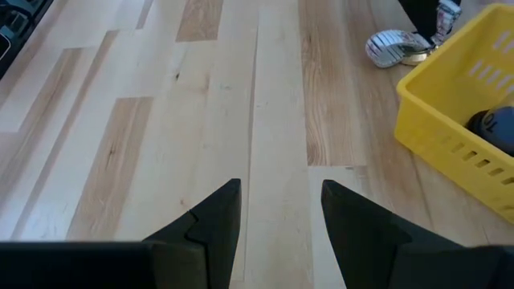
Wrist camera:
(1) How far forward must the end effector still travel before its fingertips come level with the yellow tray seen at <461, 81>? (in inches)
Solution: It's 4.8 in.
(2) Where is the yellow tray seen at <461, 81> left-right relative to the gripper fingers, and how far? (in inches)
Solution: For the yellow tray seen at <461, 81>: 6.2 in right.
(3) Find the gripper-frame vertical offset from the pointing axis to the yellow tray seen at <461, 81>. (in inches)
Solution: Move 1.2 in up.
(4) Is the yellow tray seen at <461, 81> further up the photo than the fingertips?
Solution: Yes.
